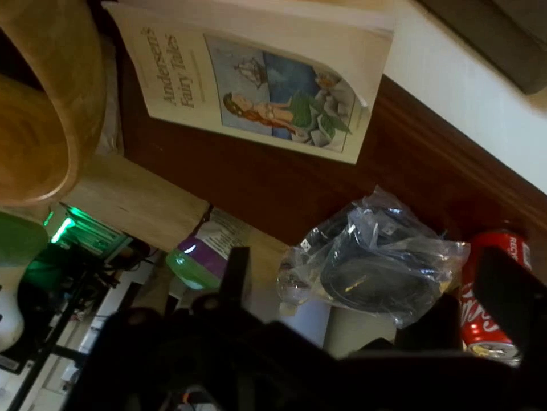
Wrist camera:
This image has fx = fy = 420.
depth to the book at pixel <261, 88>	33 cm.
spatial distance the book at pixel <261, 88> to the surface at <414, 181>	18 cm.
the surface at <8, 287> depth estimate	105 cm.
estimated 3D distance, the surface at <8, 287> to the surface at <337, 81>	106 cm.
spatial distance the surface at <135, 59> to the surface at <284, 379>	33 cm.
